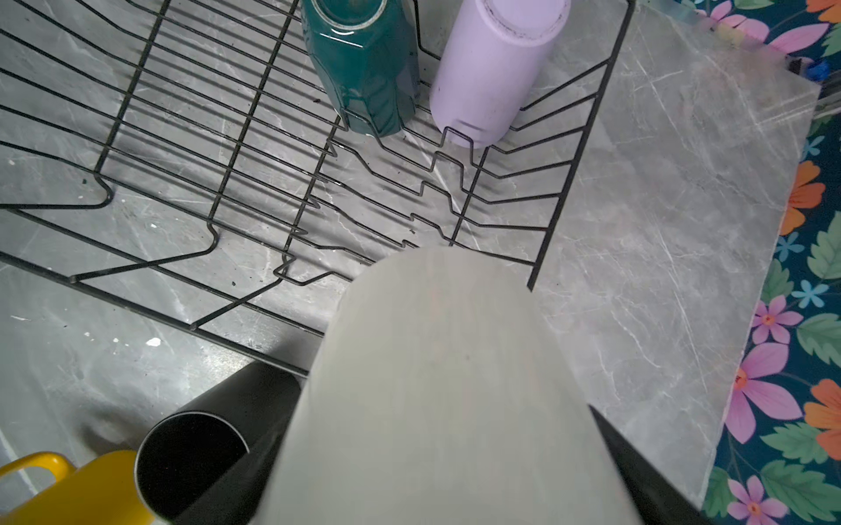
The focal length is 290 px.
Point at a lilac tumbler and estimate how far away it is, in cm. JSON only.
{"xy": [503, 33], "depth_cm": 17.3}
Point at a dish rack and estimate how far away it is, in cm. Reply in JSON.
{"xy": [328, 194], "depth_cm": 31.0}
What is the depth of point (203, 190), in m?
0.29
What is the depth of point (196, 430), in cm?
25.8
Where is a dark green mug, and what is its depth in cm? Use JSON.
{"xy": [357, 33], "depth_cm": 17.8}
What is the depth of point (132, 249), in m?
0.30
